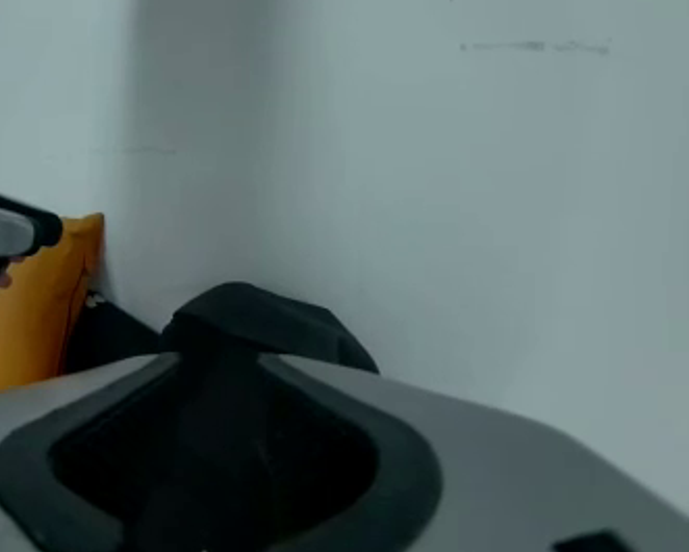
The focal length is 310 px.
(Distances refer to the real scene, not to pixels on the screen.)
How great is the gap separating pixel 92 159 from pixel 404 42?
0.465m

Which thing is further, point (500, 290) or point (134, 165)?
point (134, 165)

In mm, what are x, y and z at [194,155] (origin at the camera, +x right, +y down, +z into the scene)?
(-154, -125, 289)

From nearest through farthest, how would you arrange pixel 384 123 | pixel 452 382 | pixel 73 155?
pixel 384 123
pixel 452 382
pixel 73 155

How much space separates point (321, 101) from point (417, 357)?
22.5 cm

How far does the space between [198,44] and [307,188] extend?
7.37 inches

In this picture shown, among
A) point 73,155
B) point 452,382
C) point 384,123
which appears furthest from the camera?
point 73,155

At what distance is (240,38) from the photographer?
0.218 meters

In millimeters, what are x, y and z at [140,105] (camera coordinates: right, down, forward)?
(-240, -204, 287)

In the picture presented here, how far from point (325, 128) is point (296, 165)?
4.2cm

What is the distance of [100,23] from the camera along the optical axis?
0.826 ft

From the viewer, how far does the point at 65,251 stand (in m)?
0.357

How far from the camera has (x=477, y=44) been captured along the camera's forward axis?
0.580ft

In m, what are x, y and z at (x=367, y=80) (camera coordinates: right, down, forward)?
(0.025, -0.138, 0.208)

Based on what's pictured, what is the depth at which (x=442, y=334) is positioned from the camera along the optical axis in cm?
27.3

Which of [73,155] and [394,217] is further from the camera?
[73,155]

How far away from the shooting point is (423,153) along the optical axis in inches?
8.66

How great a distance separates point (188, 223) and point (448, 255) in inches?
10.61

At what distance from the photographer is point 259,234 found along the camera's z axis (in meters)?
0.298

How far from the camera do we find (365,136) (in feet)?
0.747

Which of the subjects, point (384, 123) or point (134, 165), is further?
point (134, 165)

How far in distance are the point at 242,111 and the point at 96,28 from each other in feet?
1.026

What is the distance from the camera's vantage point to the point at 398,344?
289 mm
